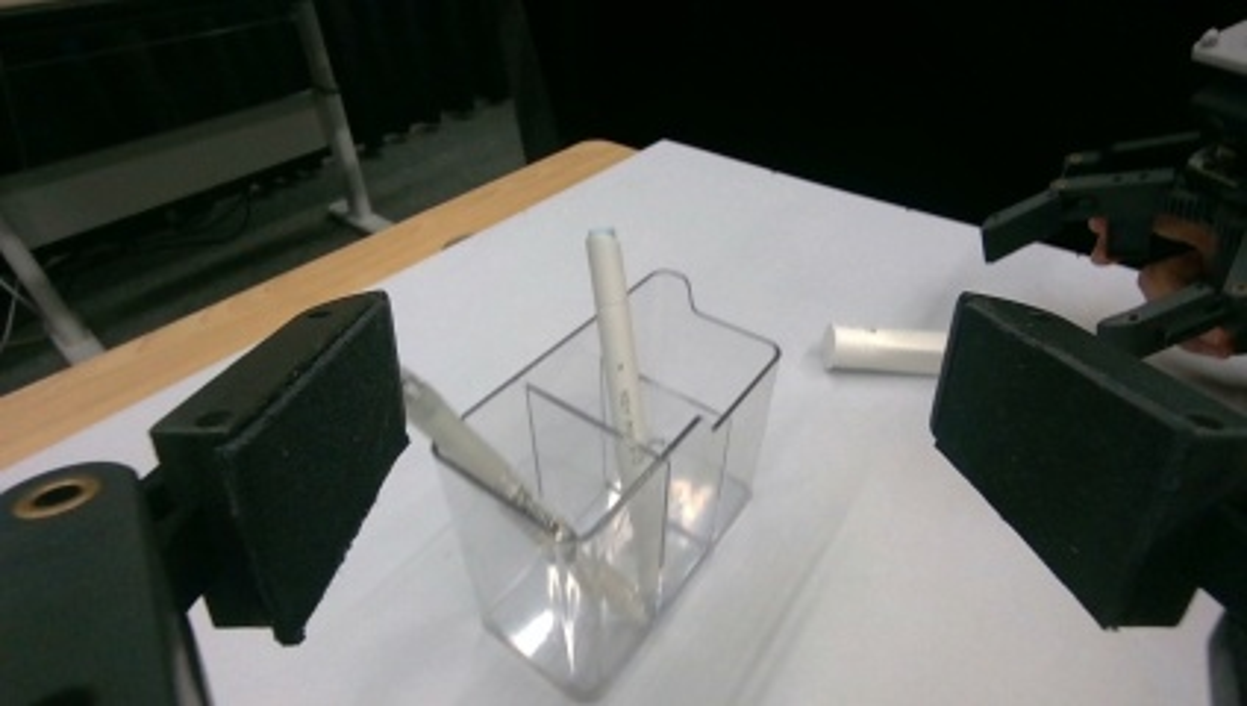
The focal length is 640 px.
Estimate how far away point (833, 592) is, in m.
0.27
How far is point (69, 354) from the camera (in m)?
1.43
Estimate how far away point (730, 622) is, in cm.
25.6
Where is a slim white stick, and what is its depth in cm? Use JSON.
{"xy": [860, 348], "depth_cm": 36.1}
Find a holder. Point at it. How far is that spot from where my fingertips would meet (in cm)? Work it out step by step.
Where the fingertips would meet: pixel (680, 364), depth ≈ 11.2 cm
Holder: pixel (577, 592), depth ≈ 18.5 cm
Ahead = object depth − fingertip depth = 18.5 − 11.2 = 7.3 cm
Right of the fingertips ≈ -2.3 cm
Down from the fingertips ≈ 6.7 cm
Straight-line distance = √(ahead² + right² + down²) = √(7.3² + (-2.3)² + 6.7²) = 10.2 cm
